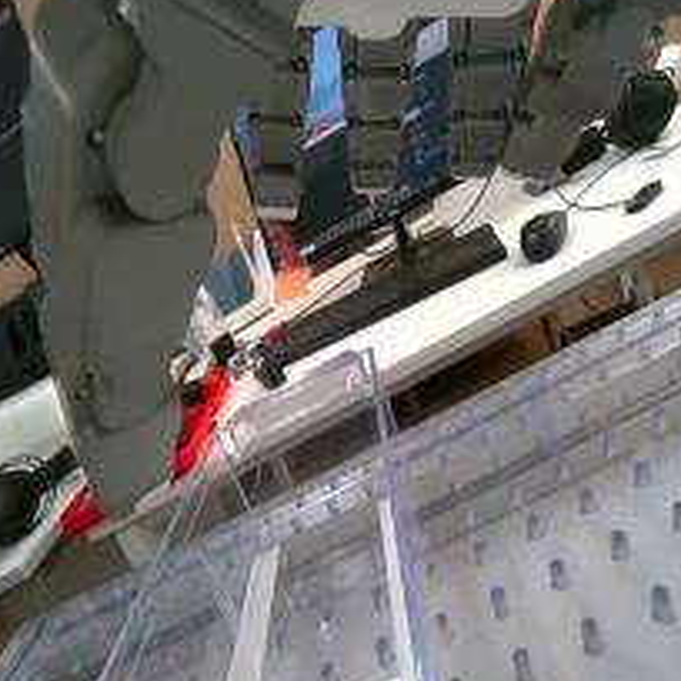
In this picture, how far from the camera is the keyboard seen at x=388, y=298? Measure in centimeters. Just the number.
76.3

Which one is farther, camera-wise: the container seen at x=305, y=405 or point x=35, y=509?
point x=35, y=509

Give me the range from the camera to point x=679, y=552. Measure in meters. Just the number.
0.160

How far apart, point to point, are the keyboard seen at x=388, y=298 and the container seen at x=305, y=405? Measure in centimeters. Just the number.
50.3

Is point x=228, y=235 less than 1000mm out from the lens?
nope

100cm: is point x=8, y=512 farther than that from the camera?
nope

